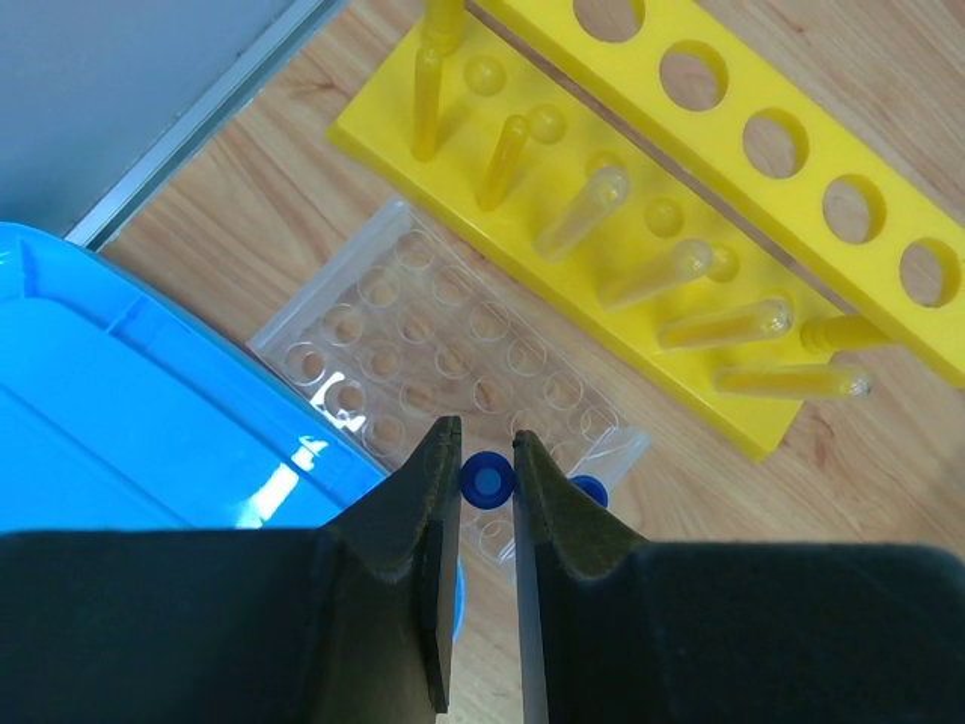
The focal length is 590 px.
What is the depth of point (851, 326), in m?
0.23
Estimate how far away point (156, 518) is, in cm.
21.9
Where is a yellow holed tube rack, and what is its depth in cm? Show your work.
Pixel: (490, 86)
Edges: (544, 298), (650, 158)
Apparent size = sqrt((650 - 544)^2 + (298 - 158)^2) = 176 px
Real size: about 7.6 cm
Depth = focal length * real size / apparent size = 590 * 7.6 / 176 = 25.5 cm
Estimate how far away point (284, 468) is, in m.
0.23
